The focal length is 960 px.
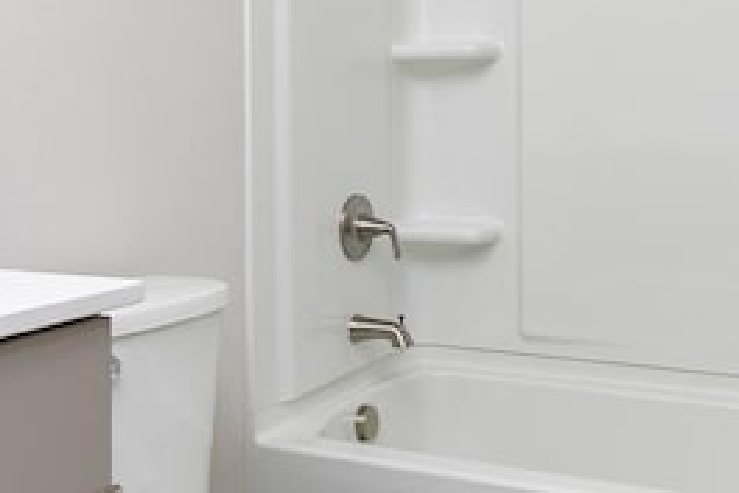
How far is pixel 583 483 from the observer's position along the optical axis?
5.31 ft

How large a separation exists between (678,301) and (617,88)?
0.50 m

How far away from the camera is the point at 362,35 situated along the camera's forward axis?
7.16 feet

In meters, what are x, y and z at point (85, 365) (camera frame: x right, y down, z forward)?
(-0.23, 0.09, 0.82)

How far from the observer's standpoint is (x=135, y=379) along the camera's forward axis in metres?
1.34

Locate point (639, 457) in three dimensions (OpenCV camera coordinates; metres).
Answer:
(0.59, 0.45, 2.10)

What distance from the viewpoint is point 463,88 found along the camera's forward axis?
92.1 inches

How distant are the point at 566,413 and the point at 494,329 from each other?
28cm

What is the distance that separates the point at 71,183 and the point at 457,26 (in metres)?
1.18

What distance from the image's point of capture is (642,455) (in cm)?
210

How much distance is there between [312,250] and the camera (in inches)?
79.4

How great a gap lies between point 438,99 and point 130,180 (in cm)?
100

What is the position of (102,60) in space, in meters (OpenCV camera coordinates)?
(-0.41, -0.29, 1.51)

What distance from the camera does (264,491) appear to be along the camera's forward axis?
1.86 meters

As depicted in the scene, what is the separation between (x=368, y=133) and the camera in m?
2.23

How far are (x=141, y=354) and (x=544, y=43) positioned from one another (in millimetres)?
1293

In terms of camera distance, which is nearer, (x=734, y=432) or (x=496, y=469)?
(x=496, y=469)

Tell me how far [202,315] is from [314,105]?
0.71 meters

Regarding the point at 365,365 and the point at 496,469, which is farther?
the point at 365,365

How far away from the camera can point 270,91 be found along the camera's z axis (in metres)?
1.89

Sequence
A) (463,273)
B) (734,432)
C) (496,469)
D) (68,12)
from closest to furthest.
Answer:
(68,12) → (496,469) → (734,432) → (463,273)

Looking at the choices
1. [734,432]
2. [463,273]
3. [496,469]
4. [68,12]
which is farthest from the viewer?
[463,273]

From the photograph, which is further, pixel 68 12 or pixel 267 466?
pixel 267 466
